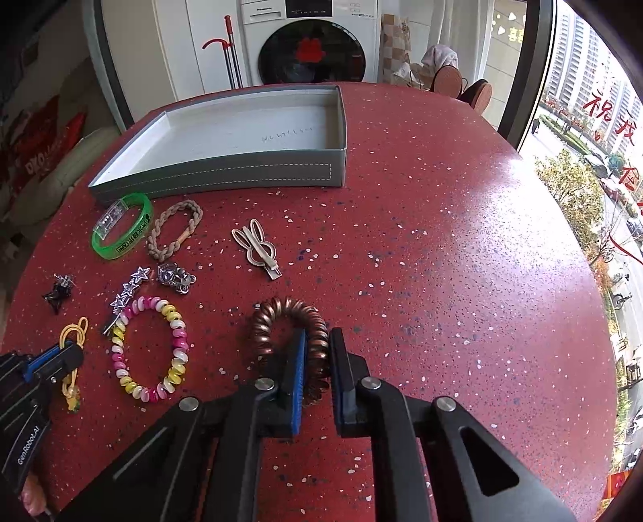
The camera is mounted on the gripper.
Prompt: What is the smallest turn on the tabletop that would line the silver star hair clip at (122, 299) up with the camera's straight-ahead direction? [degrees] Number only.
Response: 21

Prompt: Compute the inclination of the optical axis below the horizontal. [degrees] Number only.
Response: 55

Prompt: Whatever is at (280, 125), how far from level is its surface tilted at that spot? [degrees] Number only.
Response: 0

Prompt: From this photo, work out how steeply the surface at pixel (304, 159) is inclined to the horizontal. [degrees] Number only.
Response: 89

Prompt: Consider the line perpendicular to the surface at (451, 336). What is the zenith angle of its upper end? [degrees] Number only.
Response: 0

